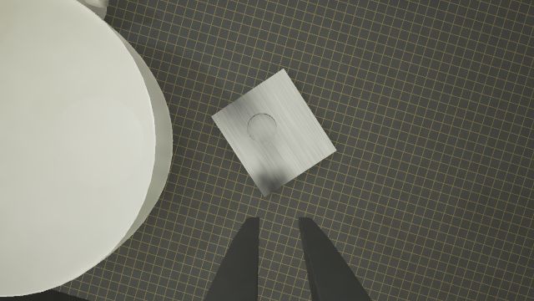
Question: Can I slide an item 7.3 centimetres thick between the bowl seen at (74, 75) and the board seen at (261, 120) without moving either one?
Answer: no

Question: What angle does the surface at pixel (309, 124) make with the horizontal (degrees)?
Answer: 0

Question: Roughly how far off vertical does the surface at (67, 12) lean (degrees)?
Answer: 14

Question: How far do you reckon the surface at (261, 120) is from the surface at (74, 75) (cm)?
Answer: 23.6

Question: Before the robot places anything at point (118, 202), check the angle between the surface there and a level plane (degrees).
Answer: 36

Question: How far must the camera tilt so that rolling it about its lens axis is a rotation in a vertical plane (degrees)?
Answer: 89

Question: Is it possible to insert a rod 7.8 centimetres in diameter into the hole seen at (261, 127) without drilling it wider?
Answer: no

